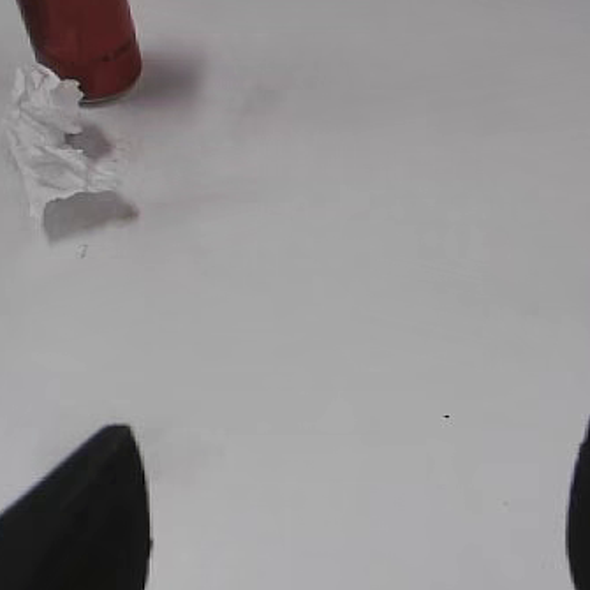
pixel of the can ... (x=73, y=0)
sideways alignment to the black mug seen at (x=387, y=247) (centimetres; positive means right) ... Can't see any black mug.
